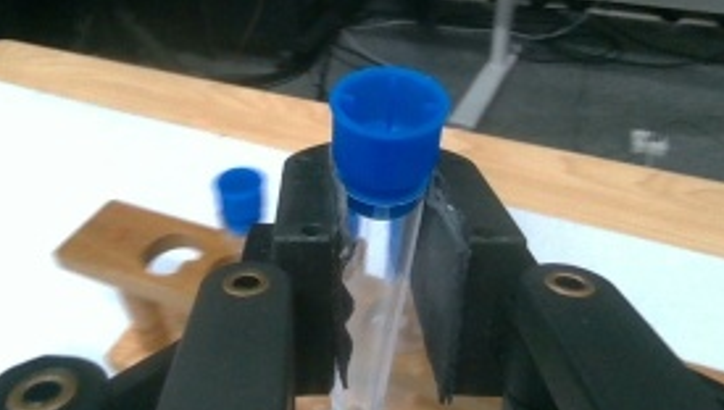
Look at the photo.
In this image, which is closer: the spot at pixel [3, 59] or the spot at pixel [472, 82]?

spot at pixel [3, 59]

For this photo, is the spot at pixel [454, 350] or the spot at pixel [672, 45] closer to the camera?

spot at pixel [454, 350]

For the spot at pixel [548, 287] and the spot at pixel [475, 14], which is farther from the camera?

spot at pixel [475, 14]

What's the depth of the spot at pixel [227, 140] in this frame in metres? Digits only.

0.418

